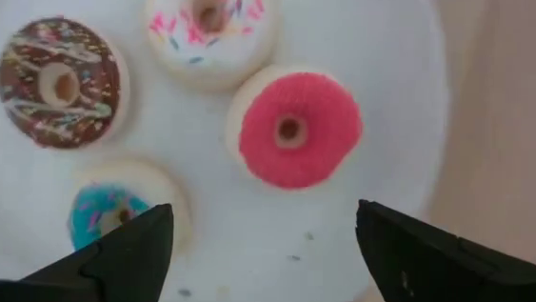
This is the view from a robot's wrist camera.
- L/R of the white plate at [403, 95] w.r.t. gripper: right
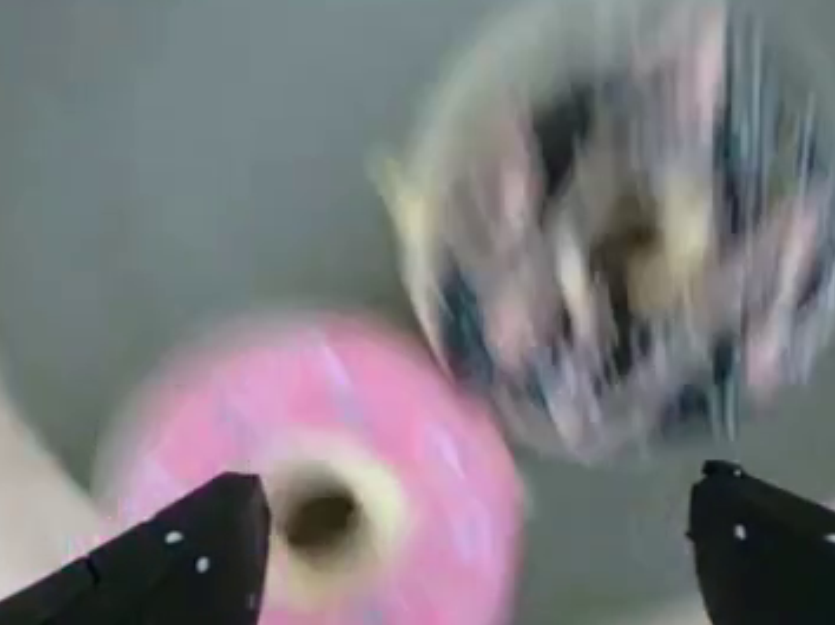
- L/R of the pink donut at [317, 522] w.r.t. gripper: left
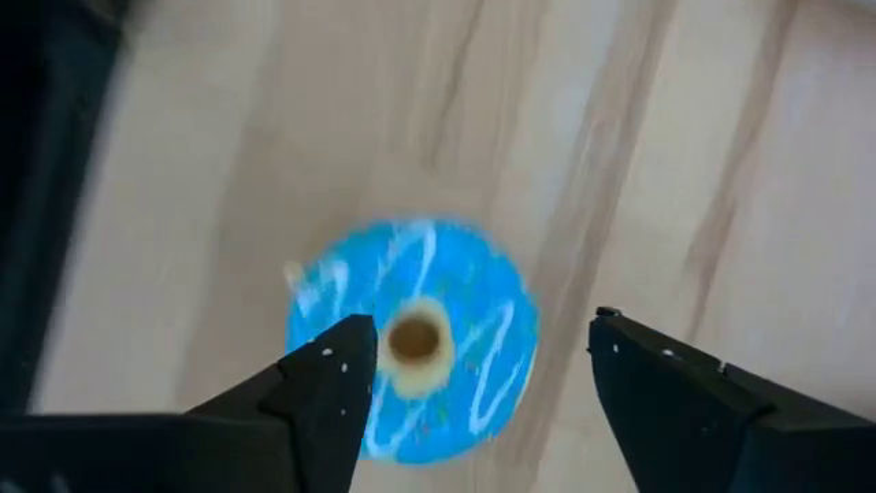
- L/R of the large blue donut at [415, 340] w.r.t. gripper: left
